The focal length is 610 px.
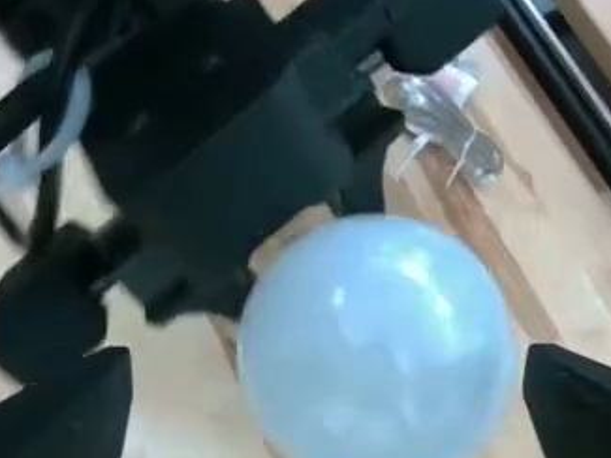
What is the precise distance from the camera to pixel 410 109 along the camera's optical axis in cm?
52.7

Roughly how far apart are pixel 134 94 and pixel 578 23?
0.553 meters

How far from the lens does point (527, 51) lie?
1.831ft

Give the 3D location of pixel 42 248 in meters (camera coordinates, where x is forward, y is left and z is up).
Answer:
(0.197, 0.085, -0.007)

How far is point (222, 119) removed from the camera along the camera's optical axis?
5.12 inches

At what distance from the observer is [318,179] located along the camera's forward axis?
138mm

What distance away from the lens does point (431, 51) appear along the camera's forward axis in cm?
19.6

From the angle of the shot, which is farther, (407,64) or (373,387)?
(407,64)

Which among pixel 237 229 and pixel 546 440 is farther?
pixel 237 229

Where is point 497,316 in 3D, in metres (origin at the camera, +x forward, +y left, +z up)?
(0.121, -0.038, -0.017)

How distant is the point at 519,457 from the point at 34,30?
411 millimetres

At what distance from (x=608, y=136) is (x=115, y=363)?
1.707 ft

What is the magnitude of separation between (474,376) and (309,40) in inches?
3.12

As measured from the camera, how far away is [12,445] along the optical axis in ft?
0.221

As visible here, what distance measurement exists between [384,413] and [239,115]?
6.7 centimetres

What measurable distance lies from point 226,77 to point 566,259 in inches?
16.68

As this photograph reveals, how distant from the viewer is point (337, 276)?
0.119m

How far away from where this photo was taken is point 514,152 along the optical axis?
1.723 ft

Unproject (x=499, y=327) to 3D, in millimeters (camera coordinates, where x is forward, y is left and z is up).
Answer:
(120, -38, -19)

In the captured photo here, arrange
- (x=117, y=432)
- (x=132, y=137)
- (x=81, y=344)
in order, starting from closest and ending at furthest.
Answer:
1. (x=117, y=432)
2. (x=132, y=137)
3. (x=81, y=344)

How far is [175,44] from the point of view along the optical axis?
149mm

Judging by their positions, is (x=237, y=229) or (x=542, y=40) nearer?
(x=237, y=229)

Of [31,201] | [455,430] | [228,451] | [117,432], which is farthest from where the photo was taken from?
[31,201]
